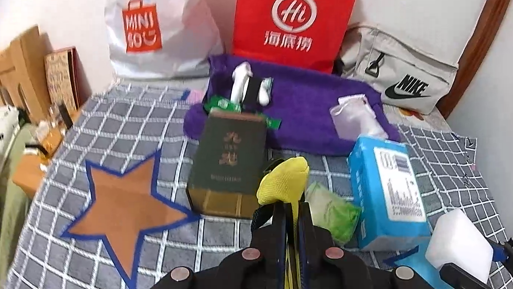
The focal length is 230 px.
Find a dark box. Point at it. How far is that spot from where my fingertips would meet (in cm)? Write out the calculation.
Where the fingertips would meet: at (289, 210), depth ≈ 13.1 cm
Dark box: at (224, 178), depth ≈ 22.1 cm
Ahead = object depth − fingertip depth = 22.1 − 13.1 = 9.0 cm
Right of the fingertips ≈ -6.5 cm
Down from the fingertips ≈ -0.7 cm
Total distance = √(ahead² + right² + down²) = √(9.0² + (-6.5)² + (-0.7)²) = 11.1 cm
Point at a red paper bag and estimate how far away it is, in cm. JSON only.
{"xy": [294, 3], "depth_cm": 36.7}
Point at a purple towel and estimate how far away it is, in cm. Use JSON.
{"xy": [302, 95], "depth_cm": 45.6}
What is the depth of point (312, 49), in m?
0.442
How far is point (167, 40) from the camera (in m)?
0.320
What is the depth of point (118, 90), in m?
0.345
